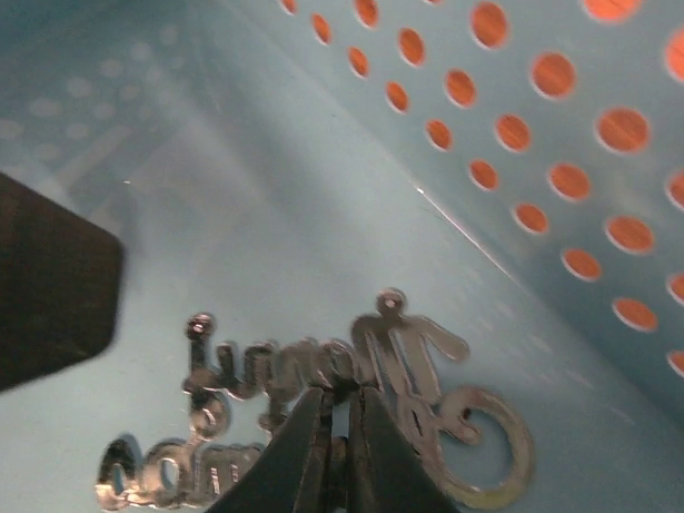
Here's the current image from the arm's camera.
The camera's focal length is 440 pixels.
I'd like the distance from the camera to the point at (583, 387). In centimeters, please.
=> 10.8 cm
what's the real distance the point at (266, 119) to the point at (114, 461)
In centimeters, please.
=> 9.9 cm
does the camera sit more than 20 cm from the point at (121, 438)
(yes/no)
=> no
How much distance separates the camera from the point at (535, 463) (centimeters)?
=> 10.2 cm
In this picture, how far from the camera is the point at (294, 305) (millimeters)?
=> 113 mm
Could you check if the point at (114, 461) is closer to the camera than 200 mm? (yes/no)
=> yes
